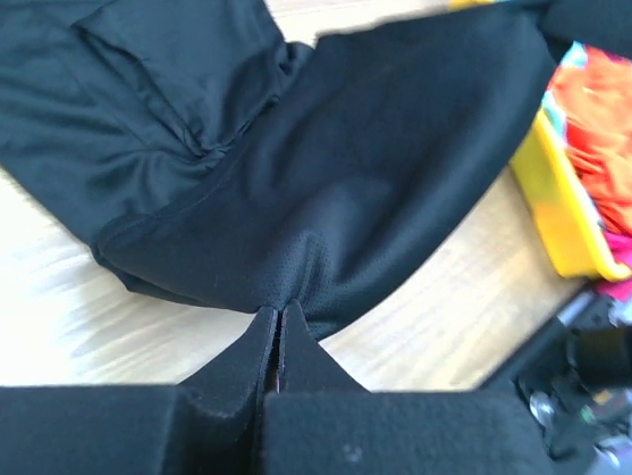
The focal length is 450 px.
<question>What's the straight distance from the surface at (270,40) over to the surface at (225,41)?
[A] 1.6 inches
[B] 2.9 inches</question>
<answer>A</answer>
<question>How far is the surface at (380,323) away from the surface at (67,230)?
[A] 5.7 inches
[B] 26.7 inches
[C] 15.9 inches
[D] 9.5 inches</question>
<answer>D</answer>
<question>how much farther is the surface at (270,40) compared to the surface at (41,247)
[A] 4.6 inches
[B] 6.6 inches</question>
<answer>A</answer>
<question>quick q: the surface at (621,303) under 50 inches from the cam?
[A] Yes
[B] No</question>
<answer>A</answer>
